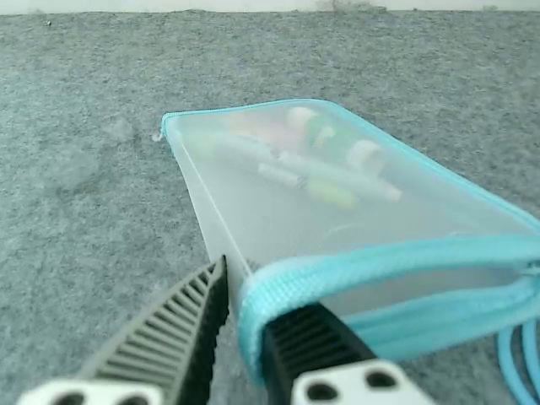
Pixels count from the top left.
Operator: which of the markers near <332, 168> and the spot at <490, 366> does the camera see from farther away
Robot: the markers near <332, 168>
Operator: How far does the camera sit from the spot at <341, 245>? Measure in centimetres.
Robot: around 20.1 centimetres
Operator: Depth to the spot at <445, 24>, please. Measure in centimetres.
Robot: around 37.0 centimetres
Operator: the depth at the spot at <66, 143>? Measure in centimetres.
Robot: around 27.5 centimetres
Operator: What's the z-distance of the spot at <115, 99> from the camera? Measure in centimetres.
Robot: around 30.7 centimetres
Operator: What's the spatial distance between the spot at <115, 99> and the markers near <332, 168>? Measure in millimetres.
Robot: around 187 millimetres
